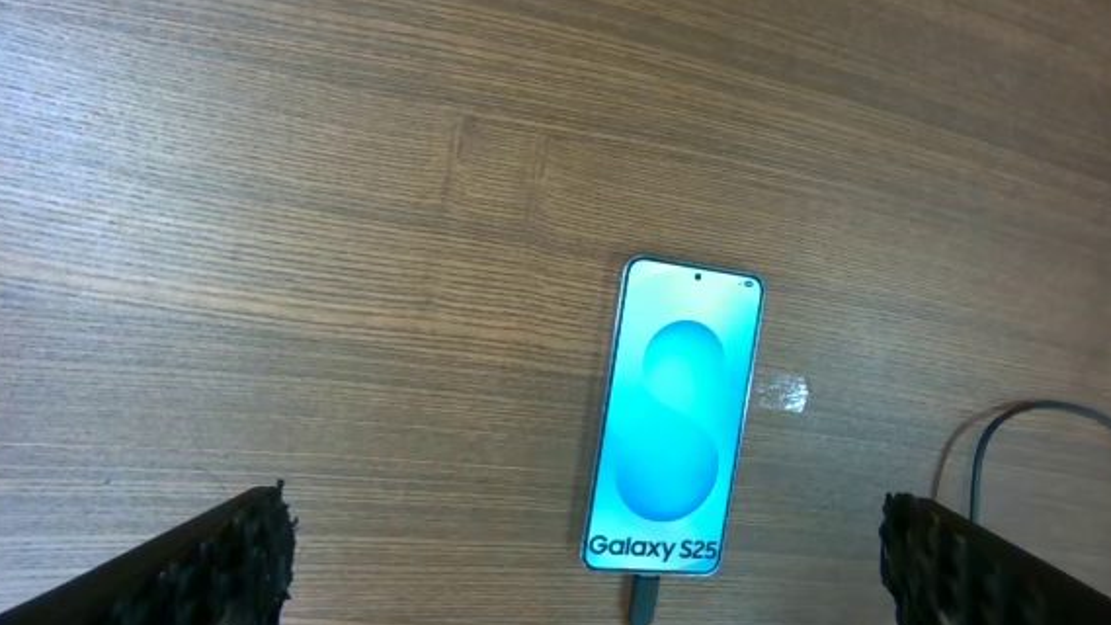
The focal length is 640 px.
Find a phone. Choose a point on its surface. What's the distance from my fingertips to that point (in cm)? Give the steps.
Where the fingertips would meet: at (592, 526), depth ≈ 9.5 cm
Phone: at (690, 303), depth ≈ 29.4 cm
Ahead = object depth - fingertip depth = 29.4 - 9.5 = 19.9 cm
Right of the fingertips ≈ 4.3 cm
Down from the fingertips ≈ -3.3 cm
Distance = √(ahead² + right² + down²) = √(19.9² + 4.3² + (-3.3)²) = 20.6 cm
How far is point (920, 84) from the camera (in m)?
0.330
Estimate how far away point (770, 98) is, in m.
0.308
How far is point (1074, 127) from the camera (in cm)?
35.9
